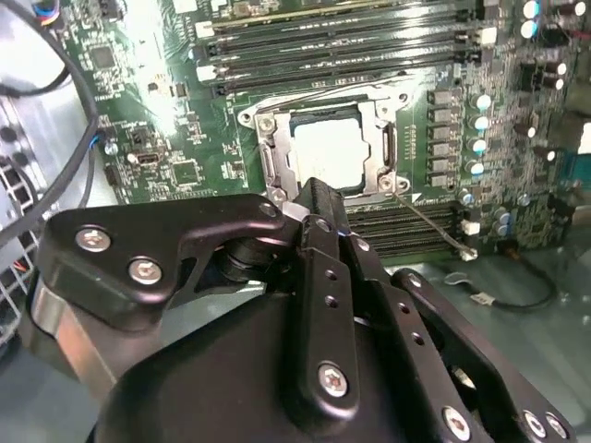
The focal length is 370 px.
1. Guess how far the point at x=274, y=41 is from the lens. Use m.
0.202 meters
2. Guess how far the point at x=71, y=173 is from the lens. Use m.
0.192 meters
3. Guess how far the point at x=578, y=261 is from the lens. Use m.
0.214 meters
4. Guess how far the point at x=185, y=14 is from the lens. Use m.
0.199 meters
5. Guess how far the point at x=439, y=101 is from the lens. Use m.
0.214 meters
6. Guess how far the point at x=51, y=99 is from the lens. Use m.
0.230 meters
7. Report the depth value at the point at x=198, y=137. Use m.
0.229 meters
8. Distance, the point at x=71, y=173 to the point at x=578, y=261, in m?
0.292 meters
